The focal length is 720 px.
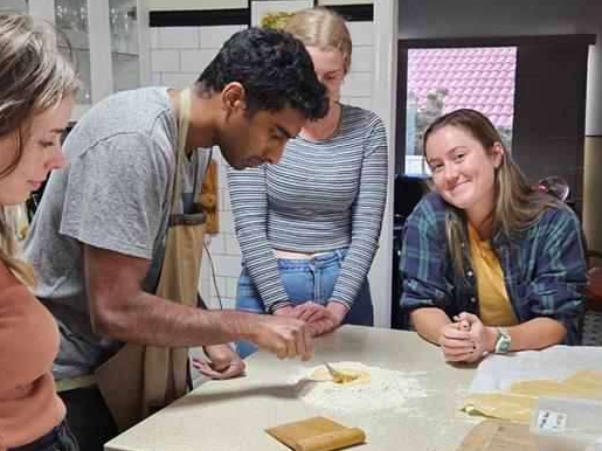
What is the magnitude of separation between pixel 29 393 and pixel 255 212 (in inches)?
44.7

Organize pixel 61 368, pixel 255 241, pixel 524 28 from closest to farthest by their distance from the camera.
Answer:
pixel 61 368
pixel 255 241
pixel 524 28

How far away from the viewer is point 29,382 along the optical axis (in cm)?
90

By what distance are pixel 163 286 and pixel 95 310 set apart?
0.55ft

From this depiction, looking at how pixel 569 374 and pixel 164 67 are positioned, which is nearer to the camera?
pixel 569 374

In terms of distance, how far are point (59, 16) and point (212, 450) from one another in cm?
198

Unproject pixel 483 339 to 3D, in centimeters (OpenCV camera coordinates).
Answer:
(39, 25, 154)

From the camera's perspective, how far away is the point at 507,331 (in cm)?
161

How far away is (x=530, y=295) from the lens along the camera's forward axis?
5.59 ft

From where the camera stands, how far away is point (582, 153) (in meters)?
6.63

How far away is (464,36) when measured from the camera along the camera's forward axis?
22.8 feet

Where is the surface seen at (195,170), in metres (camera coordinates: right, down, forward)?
(-0.20, -0.11, 1.43)

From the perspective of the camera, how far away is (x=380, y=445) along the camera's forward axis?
115 cm

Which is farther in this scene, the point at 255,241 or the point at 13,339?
the point at 255,241

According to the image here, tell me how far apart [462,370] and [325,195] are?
0.70m

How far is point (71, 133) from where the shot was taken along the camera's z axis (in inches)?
51.4

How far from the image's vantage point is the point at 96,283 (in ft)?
3.88

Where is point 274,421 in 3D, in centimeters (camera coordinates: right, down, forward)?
(-5, 34, 126)

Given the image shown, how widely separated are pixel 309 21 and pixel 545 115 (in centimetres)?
529

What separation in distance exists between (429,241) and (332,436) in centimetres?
75

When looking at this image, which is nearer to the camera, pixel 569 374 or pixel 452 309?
pixel 569 374

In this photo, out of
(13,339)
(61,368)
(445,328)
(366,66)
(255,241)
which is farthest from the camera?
(366,66)

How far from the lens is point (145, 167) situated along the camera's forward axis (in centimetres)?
120
